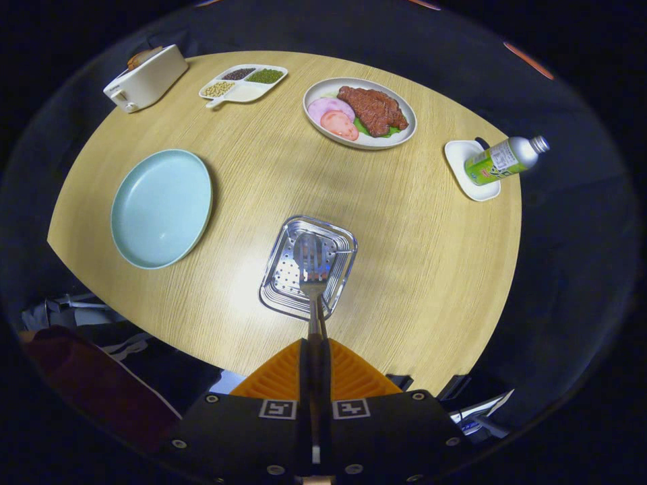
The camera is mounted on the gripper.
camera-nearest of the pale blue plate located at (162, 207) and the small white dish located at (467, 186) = pale blue plate
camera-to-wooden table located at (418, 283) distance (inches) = 12.5
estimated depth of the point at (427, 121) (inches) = 14.0
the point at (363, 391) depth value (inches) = 2.9
